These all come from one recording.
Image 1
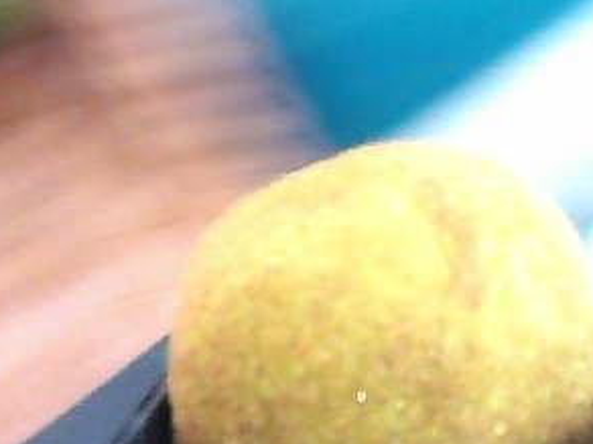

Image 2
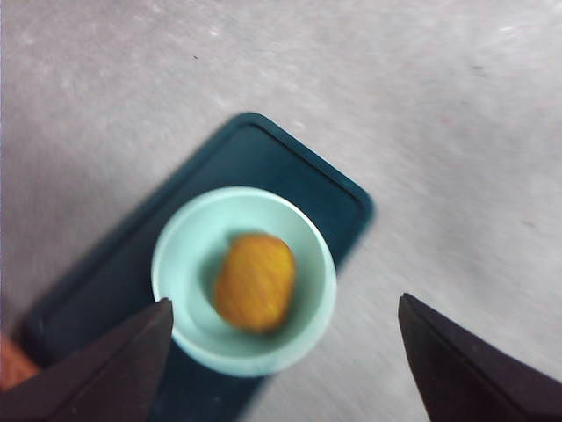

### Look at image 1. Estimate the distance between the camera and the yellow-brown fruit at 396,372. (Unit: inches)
approx. 3.4 in

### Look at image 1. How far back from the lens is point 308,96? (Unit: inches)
approx. 12.2 in

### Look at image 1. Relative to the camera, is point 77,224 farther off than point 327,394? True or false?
true

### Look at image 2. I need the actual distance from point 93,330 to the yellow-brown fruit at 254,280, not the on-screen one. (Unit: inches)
approx. 4.8 in

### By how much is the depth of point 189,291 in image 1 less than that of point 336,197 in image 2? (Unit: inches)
10.6 in

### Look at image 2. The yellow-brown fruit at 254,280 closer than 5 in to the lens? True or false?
false

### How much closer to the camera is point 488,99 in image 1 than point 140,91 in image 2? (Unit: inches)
2.5 in

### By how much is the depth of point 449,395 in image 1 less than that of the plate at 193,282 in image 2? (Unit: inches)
9.1 in

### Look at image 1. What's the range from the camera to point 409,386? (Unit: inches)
approx. 3.4 in

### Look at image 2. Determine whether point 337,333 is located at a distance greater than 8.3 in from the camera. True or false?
true

